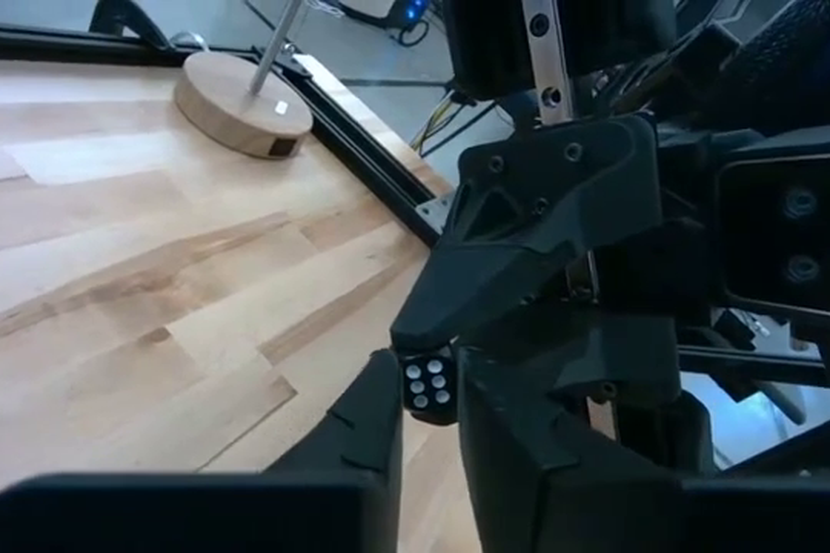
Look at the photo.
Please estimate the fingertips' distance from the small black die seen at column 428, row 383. Approx. 0.4 cm.
